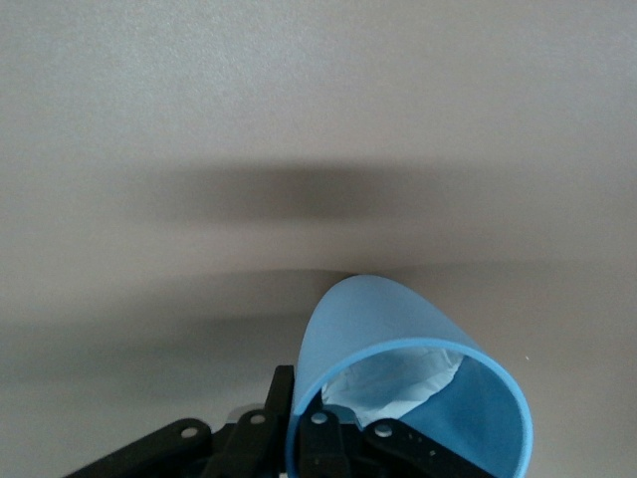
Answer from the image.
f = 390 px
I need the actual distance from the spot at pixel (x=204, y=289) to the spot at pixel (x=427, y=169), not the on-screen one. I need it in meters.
I get 0.142 m.
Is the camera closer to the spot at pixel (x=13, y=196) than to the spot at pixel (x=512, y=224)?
yes
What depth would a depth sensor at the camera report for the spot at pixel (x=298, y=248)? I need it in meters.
0.218 m or so.
